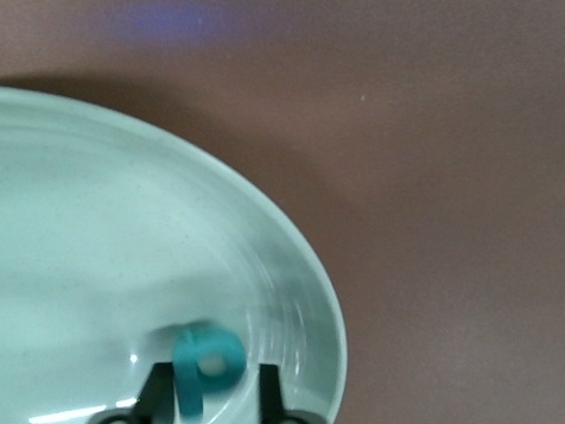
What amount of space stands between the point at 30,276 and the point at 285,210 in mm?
82

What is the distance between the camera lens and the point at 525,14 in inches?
5.37

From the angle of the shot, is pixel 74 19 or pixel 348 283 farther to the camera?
pixel 348 283

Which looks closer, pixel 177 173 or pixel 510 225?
pixel 177 173

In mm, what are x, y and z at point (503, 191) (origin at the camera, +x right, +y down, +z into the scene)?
(76, -7, 163)

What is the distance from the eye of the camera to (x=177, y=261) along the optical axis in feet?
0.47

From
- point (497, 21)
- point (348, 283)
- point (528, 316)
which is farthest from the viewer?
point (528, 316)

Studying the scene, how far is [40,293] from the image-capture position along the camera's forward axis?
140mm

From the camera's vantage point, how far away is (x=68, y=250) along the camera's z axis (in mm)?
135

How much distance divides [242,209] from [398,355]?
4.01 inches

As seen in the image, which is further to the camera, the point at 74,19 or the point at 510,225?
the point at 510,225

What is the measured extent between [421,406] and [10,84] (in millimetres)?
203

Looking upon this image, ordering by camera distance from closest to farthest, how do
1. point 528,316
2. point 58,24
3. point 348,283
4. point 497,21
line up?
point 58,24
point 497,21
point 348,283
point 528,316

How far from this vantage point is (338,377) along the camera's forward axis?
0.499ft

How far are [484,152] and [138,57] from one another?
11.1 cm

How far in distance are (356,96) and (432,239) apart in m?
0.06

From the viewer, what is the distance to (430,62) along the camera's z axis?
0.14 metres

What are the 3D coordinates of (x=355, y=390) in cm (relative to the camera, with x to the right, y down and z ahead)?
(3.1, 7.6, 19.5)

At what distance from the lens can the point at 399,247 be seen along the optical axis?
0.541 ft

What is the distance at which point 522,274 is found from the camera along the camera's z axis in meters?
0.18

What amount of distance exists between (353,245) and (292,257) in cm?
3.1

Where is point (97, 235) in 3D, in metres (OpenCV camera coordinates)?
(-0.056, 0.007, 0.134)

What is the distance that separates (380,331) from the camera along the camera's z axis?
7.16 inches
